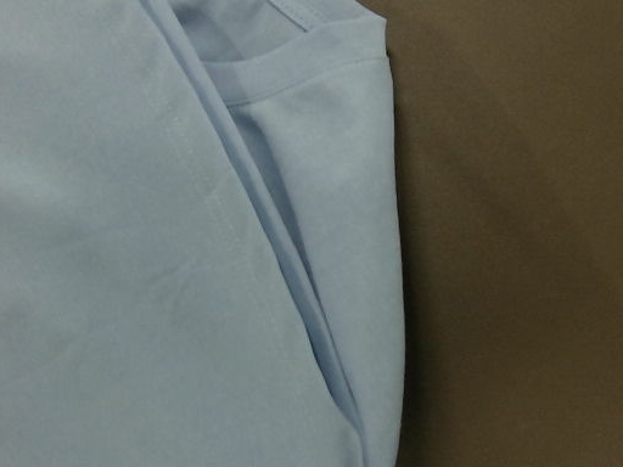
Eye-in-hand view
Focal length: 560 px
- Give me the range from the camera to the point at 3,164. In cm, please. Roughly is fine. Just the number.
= 23
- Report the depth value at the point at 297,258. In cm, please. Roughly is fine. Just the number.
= 20
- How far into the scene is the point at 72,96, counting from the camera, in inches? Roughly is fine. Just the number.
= 9
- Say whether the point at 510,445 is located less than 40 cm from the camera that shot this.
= Yes.
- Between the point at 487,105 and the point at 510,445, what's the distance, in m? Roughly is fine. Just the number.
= 0.12
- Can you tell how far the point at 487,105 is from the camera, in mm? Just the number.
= 206
